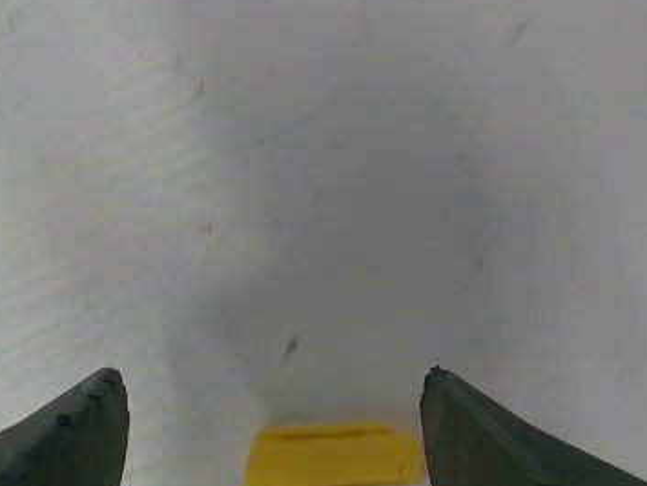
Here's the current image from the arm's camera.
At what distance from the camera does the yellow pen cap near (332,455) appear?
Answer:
Close to 16 cm.
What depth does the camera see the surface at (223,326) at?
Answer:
Around 17 cm.
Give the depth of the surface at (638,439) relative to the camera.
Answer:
Looks like 17 cm.
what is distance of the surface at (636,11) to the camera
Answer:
About 17 cm.
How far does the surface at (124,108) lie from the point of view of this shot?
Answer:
Maybe 17 cm.
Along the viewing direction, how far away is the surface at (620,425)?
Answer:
Around 17 cm.
